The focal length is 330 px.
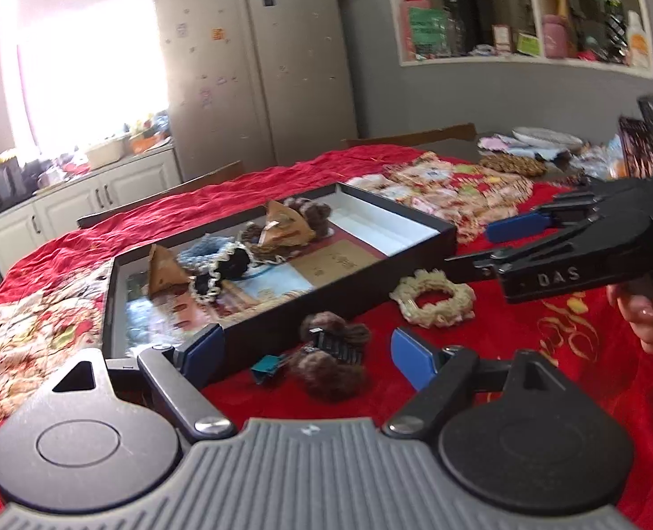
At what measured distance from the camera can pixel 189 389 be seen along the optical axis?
7.5cm

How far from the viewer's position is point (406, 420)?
0.07 meters

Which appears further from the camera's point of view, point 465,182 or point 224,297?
point 465,182

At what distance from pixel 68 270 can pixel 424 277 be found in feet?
1.68

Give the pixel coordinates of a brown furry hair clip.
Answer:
(333, 356)

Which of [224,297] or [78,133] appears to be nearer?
[224,297]

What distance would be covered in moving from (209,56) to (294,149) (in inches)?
23.93

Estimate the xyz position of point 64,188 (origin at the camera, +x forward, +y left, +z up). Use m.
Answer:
(1.364, 1.426, 0.404)

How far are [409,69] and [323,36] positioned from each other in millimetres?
484

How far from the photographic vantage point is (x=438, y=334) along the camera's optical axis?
0.23 meters

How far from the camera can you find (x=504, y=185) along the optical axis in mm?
474

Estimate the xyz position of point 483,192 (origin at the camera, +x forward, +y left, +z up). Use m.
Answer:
(0.464, -0.244, 0.109)

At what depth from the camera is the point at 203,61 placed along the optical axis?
1176 millimetres

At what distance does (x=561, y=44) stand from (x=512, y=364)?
3.413ft

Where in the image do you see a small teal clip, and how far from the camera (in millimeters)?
[266,367], 214 millimeters

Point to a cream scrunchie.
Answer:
[433,298]

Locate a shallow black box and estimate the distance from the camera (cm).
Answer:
(337, 289), 24.5 cm

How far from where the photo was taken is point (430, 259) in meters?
0.29

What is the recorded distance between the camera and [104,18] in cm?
135.6

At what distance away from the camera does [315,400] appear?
0.20 m

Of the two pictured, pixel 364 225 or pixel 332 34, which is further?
pixel 332 34
